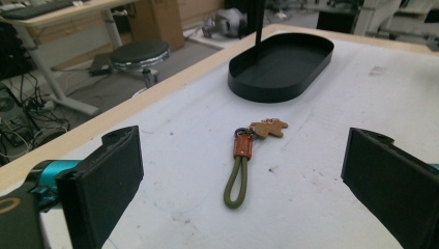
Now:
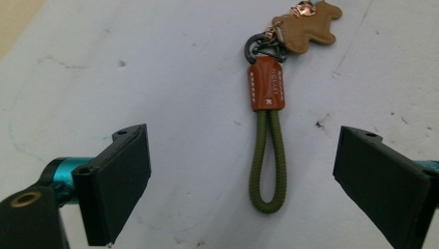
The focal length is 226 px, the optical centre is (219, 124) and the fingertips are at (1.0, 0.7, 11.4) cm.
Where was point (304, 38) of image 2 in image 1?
[266, 131]
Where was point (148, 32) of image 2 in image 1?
[189, 123]
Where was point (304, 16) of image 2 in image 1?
[267, 123]
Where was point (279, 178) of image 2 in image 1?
[241, 189]
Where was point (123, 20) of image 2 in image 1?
[178, 117]
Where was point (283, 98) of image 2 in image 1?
[250, 153]
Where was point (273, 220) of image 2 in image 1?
[236, 215]
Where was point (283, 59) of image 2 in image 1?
[253, 138]
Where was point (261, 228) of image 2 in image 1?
[227, 218]
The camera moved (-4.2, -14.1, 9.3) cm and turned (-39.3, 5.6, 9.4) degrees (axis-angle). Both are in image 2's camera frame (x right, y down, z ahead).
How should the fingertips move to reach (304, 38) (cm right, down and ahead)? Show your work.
Same point in image 1: (266, 131)
Lens distortion: small
Without the rotation = (266, 131) rotated by (39.3, -5.6, -9.4) degrees = (237, -56)
Shift in y = -56 − 38 = -94 px
Pixels from centre = -56 − 124 = -180 px
Depth = (focal length × move down − pixels from centre × move ahead) ÷ shift = (226 × (-14.1) − (-180) × 9.3) ÷ (-94) = (-3186.6 − (-1674)) ÷ (-94) = -1512.6 ÷ (-94) = 16.1 cm
Right of the camera = (x − centre x) × depth ÷ focal length = (304 − 219) × 16.1 ÷ 226 = 6.1 cm
Down from the camera = (y − centre y) × depth ÷ focal length = (38 − 124) × 16.1 ÷ 226 = -6.1 cm
Offset = (right, down, depth) − fingertips = (6.1, -6.1, 16.1) − (1.0, 0.7, 11.4) = (5.1, -6.8, 4.7) cm
Between the fingers? no
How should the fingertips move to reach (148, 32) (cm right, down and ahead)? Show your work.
Same point in image 1: (189, 123)
Lens distortion: small
Without the rotation = (189, 123) rotated by (39.3, -5.6, -9.4) degrees = (138, -54)
Shift in y = -54 − 32 = -86 px
Pixels from centre = -54 − 124 = -178 px
Depth = (focal length × move down − pixels from centre × move ahead) ÷ shift = (226 × (-14.1) − (-178) × 9.3) ÷ (-86) = (-3186.6 − (-1655.4)) ÷ (-86) = -1531.2 ÷ (-86) = 17.8 cm
Right of the camera = (x − centre x) × depth ÷ focal length = (148 − 219) × 17.8 ÷ 226 = -5.6 cm
Down from the camera = (y − centre y) × depth ÷ focal length = (32 − 124) × 17.8 ÷ 226 = -7.2 cm
Offset = (right, down, depth) − fingertips = (-5.6, -7.2, 17.8) − (1.0, 0.7, 11.4) = (-6.6, -7.9, 6.4) cm
Between the fingers? no
